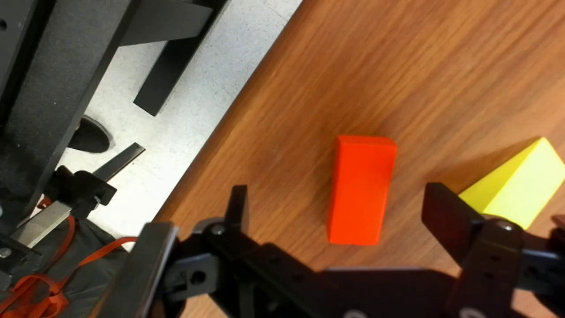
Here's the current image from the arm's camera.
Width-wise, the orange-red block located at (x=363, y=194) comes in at 3.1 centimeters.
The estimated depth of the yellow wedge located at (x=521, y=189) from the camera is 17.0 centimeters.
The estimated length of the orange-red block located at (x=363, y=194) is 6.3 centimeters.
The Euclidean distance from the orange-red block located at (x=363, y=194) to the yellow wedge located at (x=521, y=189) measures 8.2 centimeters.
